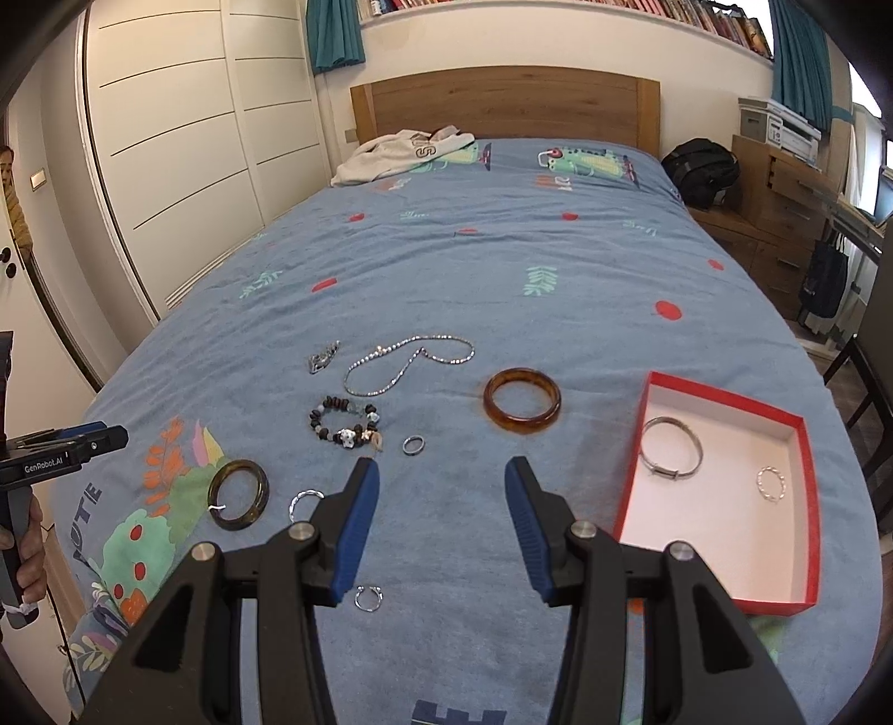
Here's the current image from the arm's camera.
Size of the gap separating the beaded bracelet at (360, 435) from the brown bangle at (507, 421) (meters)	0.100
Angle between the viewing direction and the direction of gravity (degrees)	48
